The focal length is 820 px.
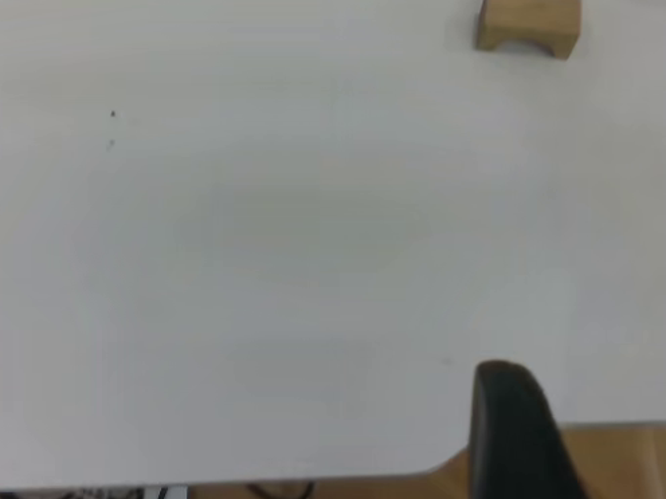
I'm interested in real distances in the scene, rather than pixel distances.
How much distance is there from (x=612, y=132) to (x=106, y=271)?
1.092 feet

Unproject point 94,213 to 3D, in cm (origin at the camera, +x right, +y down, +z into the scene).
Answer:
(-14.9, -2.2, 51.4)

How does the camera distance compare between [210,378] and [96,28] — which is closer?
[210,378]

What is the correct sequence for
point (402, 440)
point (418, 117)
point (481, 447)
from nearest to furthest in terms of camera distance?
1. point (481, 447)
2. point (402, 440)
3. point (418, 117)

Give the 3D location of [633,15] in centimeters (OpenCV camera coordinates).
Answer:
(20.6, -16.1, 56.8)

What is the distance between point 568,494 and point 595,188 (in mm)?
458

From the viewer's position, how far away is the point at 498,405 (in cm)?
10.8

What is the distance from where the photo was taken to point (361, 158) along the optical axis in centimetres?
52.8

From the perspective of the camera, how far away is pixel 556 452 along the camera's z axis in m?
0.099

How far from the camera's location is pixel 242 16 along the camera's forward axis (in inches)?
22.33

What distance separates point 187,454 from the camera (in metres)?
0.463

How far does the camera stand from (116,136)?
0.534 metres

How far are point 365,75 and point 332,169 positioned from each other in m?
0.074

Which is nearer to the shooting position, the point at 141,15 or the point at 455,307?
the point at 455,307

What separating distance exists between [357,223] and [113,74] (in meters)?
0.195

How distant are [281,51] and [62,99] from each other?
14.8 centimetres

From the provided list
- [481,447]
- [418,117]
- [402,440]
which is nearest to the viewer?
[481,447]

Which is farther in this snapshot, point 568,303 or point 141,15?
point 141,15

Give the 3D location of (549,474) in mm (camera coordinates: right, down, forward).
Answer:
(24, 25, 93)

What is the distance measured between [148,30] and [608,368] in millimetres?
370

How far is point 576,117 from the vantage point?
0.539m

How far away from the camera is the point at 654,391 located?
476mm

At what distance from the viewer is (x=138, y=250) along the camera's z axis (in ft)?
1.659
